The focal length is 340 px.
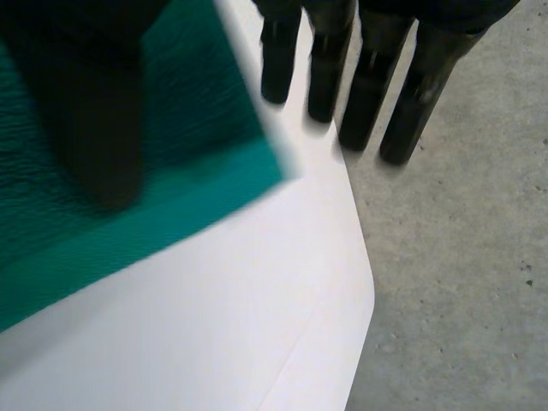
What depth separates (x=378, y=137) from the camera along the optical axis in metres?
0.487

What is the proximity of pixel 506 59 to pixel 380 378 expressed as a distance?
53.9cm

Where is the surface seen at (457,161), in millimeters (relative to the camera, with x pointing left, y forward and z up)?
(-252, 453, 56)

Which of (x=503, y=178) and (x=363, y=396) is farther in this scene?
(x=363, y=396)

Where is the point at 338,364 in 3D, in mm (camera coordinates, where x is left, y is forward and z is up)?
(-73, 361, -174)

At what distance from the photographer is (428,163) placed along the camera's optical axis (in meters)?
0.470

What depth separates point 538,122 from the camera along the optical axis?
404 millimetres

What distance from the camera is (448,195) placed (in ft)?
1.542

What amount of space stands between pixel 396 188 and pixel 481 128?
132mm

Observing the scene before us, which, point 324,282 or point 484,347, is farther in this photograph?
point 484,347

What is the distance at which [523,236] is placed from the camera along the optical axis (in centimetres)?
44.5

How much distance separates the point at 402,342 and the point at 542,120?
38.8 centimetres

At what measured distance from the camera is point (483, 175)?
44.4 centimetres

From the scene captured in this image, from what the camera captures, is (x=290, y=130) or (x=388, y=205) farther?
(x=388, y=205)

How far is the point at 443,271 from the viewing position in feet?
1.650

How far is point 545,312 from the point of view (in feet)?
1.504

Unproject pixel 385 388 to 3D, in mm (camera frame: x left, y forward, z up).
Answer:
(-209, 611, -339)

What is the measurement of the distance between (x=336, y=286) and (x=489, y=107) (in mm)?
296

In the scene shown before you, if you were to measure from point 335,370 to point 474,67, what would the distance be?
1.297 feet

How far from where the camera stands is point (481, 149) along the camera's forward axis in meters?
0.437

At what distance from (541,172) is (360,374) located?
0.449 metres
